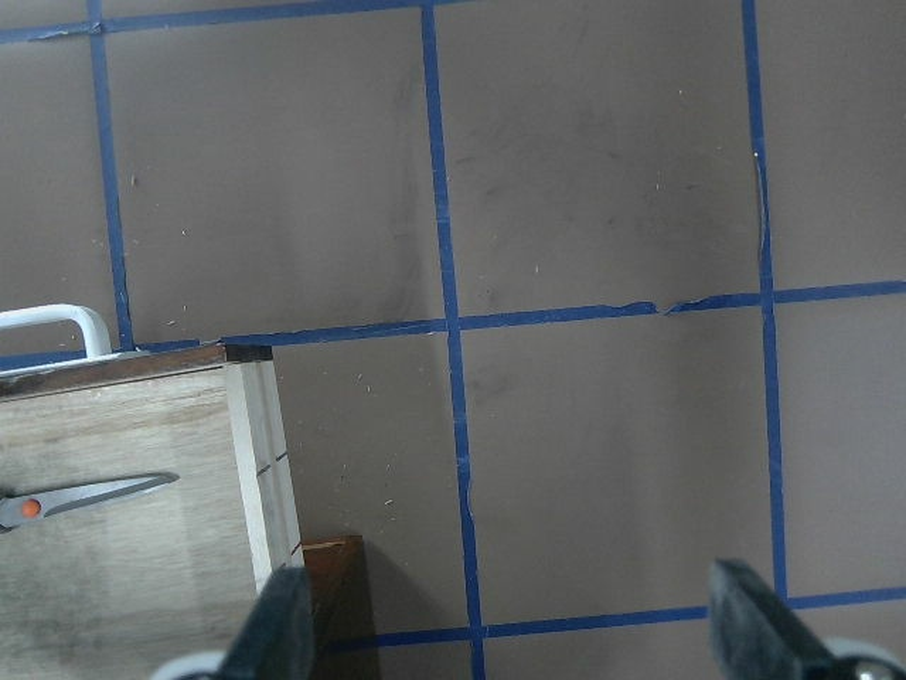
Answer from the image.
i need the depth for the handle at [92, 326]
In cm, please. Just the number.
44.3
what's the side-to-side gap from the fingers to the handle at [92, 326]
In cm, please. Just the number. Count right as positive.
-26.0
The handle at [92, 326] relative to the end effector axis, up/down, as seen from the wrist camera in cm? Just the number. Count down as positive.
-3.9
